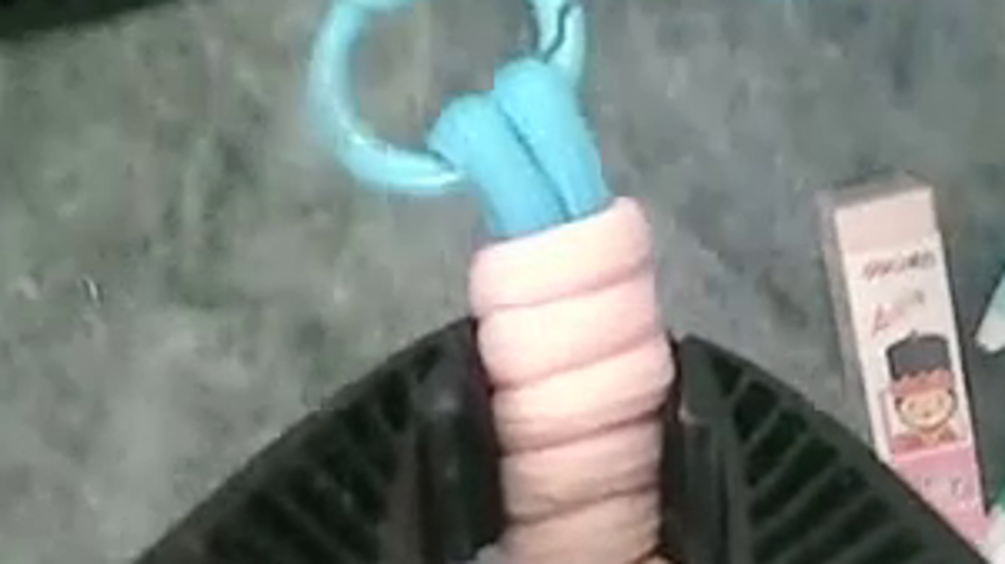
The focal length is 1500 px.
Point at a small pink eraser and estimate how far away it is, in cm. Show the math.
Pixel: (879, 225)
Opposite edges: (857, 375), (958, 354)
Span in pixels = √((958 − 857)² + (375 − 354)²) = 103 px
Actual span ≈ 1.7 cm
Distance = focal length × actual span / span in pixels = 1500 × 1.7 / 103 = 24.8 cm
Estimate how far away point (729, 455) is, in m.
0.119
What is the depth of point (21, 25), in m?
0.138
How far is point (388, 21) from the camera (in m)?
0.238
